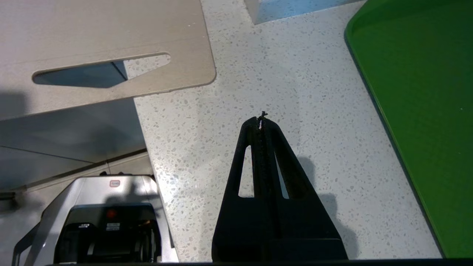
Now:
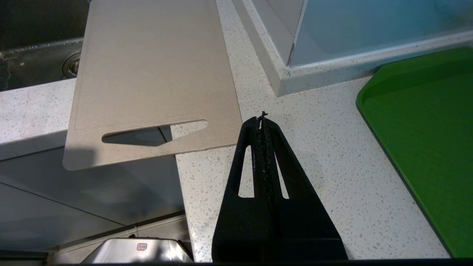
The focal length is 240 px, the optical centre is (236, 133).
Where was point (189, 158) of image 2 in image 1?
[150, 102]
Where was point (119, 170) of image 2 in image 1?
[72, 112]
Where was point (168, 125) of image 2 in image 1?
[121, 60]
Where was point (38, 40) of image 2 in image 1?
out of view
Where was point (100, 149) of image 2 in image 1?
[33, 92]
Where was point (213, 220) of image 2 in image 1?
[183, 172]
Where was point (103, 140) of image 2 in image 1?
[35, 80]
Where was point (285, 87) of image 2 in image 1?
[265, 12]
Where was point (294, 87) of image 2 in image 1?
[275, 11]
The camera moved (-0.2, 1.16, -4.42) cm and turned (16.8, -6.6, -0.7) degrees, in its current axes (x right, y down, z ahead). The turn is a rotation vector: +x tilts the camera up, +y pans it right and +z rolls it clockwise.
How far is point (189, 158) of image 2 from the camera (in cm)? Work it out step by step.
Match in image 1: (150, 102)
Lens distortion: small
Without the rotation = (150, 102) rotated by (-16.8, 6.6, 0.7) degrees = (180, 172)
Parallax in y = 172 - 158 = 14 px
Pixels from centre = 172 - 133 = 39 px
Depth = (focal length × move down - pixels from centre × move ahead) / parallax = (240 × 1.16 - 39 × (-4.42)) / 14 = (278.4 - (-172.38)) / 14 = 450.78 / 14 = 32.2 cm
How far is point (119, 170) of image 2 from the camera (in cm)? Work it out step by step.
Match in image 1: (72, 112)
Lens distortion: small
Without the rotation = (72, 112) rotated by (-16.8, 6.6, 0.7) degrees = (107, 180)
Parallax in x = 107 - 119 = -12 px
Pixels from centre = 107 - 236 = -129 px
Depth = (focal length × move right - pixels from centre × move ahead) / parallax = (240 × (-0.2) - (-129) × (-4.42)) / (-12) = (-48 - 570.18) / (-12) = -618.18 / (-12) = 51.5 cm
